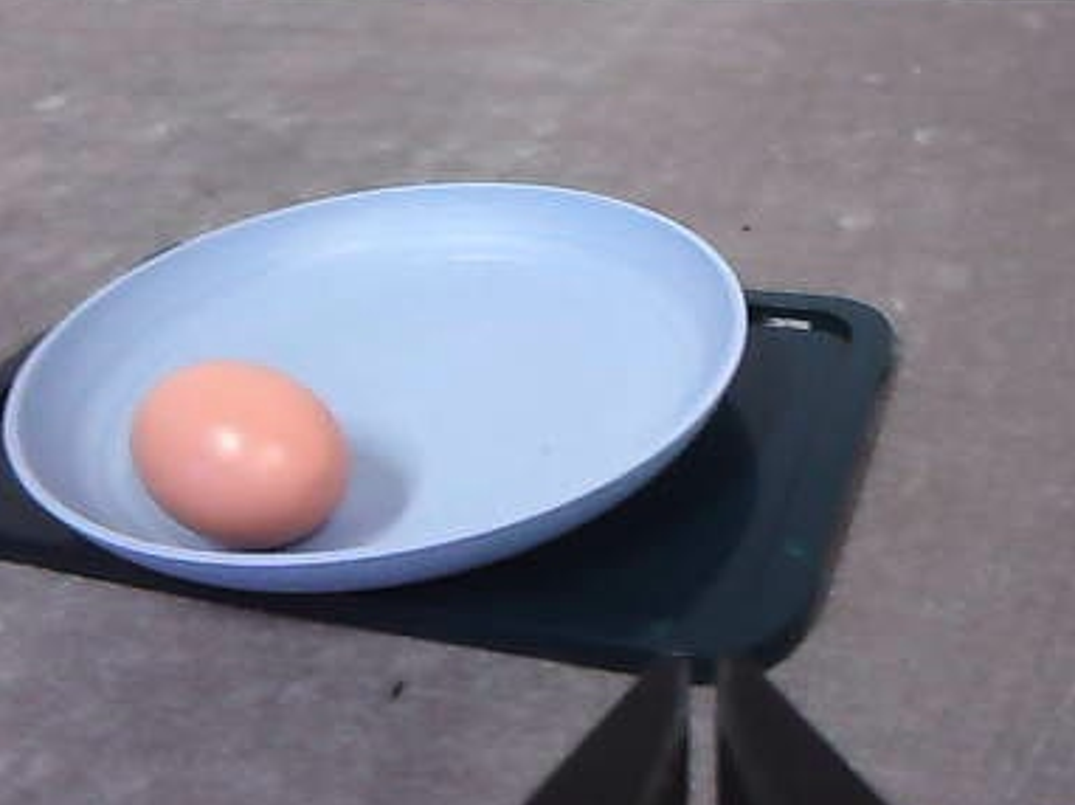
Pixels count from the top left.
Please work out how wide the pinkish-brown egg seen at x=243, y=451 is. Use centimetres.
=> The breadth of the pinkish-brown egg seen at x=243, y=451 is about 5.3 cm.
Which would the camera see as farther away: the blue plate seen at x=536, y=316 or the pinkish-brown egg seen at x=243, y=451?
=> Of the pair the blue plate seen at x=536, y=316 and the pinkish-brown egg seen at x=243, y=451, the one farther out is the blue plate.
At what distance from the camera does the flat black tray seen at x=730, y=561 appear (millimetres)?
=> From the lens, the flat black tray seen at x=730, y=561 is about 312 mm away.
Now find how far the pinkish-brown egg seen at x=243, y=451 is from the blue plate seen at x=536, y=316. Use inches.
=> Measured point to point, the blue plate seen at x=536, y=316 and the pinkish-brown egg seen at x=243, y=451 are 5.1 in apart.
